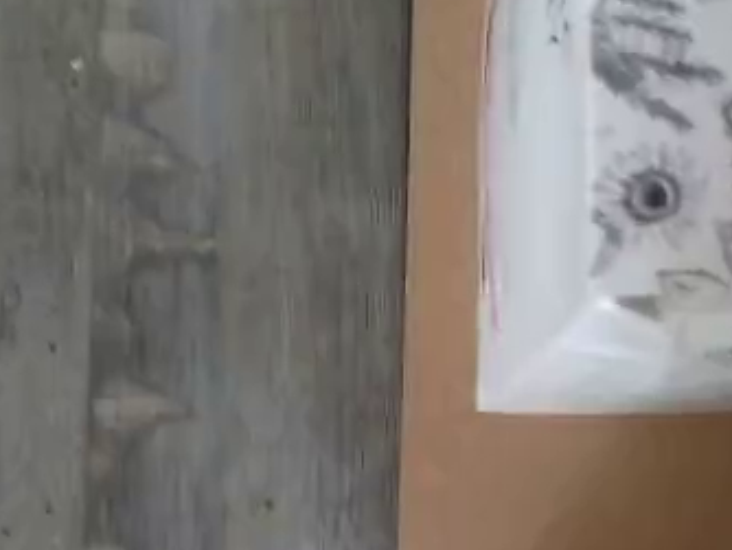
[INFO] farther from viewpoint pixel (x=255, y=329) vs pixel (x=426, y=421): pixel (x=255, y=329)
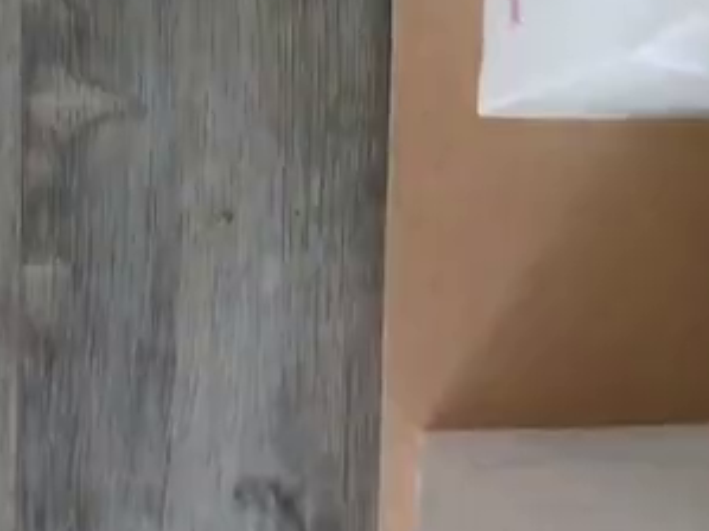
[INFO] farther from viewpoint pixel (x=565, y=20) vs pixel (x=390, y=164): pixel (x=390, y=164)
